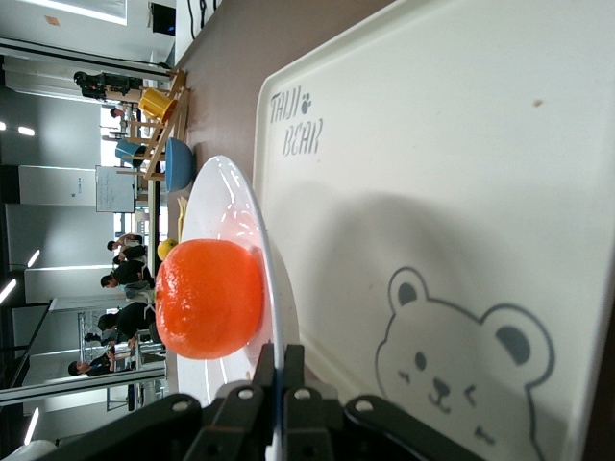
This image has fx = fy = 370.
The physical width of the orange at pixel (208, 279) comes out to 2.3 inches.
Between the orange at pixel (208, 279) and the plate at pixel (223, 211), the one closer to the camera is the orange.
